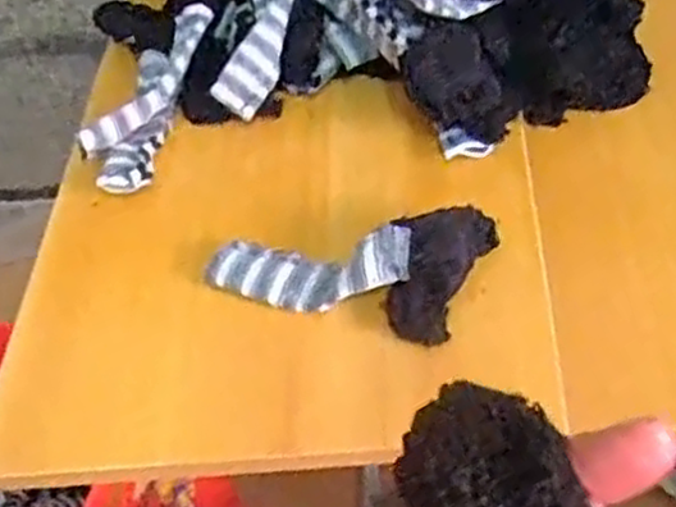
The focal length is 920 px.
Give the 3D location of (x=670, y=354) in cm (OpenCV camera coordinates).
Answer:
(17.4, 5.3, 46.7)

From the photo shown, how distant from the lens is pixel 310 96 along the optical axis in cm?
64.9

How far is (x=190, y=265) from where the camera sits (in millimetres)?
548

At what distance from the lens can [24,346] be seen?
516 mm

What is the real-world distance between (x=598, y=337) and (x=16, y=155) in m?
0.918

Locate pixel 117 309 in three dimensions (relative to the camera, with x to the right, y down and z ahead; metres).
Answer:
(-0.122, 0.031, 0.531)

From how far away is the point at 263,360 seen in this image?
501 millimetres

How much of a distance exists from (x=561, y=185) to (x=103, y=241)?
28.0cm

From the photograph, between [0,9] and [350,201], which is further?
[0,9]

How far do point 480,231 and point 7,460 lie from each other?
269 mm

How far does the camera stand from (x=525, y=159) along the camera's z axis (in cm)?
56.6

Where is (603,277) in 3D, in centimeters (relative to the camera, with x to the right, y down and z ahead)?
(14.8, 1.3, 50.2)

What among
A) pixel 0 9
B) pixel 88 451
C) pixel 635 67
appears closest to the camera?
pixel 88 451

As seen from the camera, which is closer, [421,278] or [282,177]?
[421,278]

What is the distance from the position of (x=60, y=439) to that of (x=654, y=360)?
305mm

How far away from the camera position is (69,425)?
1.592 feet

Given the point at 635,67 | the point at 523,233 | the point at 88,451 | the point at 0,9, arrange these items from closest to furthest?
1. the point at 88,451
2. the point at 523,233
3. the point at 635,67
4. the point at 0,9

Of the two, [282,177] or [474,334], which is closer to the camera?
[474,334]

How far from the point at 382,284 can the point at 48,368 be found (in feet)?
0.596

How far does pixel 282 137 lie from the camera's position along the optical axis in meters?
0.627

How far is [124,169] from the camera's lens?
23.51 inches

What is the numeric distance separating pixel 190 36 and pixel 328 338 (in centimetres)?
26.3

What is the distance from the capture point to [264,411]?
0.484m
